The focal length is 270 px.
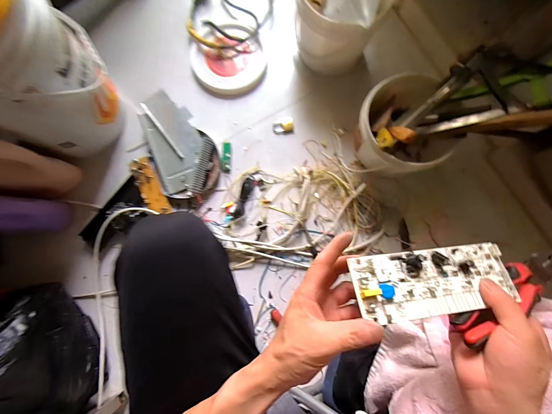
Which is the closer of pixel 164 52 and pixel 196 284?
pixel 196 284

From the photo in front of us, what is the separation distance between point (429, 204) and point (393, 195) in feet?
0.35

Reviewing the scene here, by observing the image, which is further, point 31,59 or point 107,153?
point 107,153

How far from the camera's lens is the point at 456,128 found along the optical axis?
600 millimetres

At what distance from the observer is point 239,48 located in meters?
0.81

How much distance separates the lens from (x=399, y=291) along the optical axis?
28.8cm

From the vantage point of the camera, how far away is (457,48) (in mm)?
733

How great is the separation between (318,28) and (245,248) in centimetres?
56.3

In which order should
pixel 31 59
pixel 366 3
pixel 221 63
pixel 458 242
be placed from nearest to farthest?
pixel 31 59 → pixel 366 3 → pixel 458 242 → pixel 221 63

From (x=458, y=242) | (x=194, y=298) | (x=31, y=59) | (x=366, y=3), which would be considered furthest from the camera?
(x=458, y=242)

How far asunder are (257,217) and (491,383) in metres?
0.57

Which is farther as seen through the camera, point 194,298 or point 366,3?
point 366,3

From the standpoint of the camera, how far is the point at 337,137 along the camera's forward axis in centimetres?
77.6

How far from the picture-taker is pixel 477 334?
0.28 metres

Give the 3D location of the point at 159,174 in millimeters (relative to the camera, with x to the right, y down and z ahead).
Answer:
(-321, -91, 754)

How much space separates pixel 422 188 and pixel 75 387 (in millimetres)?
991

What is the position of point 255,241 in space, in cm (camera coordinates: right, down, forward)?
(-5.3, 9.0, 71.3)

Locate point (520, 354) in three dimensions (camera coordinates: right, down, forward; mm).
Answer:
(227, 136, 253)

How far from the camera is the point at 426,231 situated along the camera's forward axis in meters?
0.74

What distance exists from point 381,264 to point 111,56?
934 mm

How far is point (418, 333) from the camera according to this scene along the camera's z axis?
43.2 cm

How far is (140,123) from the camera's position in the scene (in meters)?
0.76

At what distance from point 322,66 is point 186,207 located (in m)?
0.53
